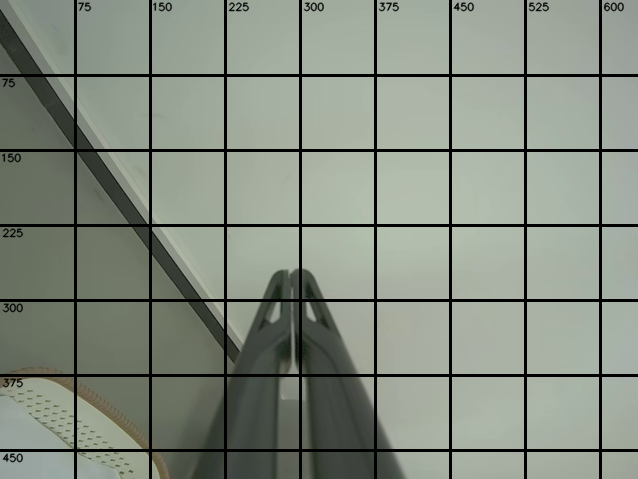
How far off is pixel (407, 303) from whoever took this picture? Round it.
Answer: 78 centimeters.
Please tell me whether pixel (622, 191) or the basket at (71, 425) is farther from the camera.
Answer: Pixel (622, 191).
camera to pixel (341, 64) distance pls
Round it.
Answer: 54 centimeters.
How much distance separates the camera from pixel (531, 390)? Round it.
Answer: 91 centimeters.
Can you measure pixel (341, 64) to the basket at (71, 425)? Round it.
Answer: 66 centimeters.
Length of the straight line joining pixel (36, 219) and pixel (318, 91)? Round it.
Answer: 53 centimeters.
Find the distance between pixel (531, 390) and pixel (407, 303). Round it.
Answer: 47 centimeters.
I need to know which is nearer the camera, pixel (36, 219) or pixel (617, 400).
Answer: Pixel (36, 219).
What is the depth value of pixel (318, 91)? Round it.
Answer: 56 centimeters.
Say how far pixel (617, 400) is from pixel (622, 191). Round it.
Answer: 65 centimeters.
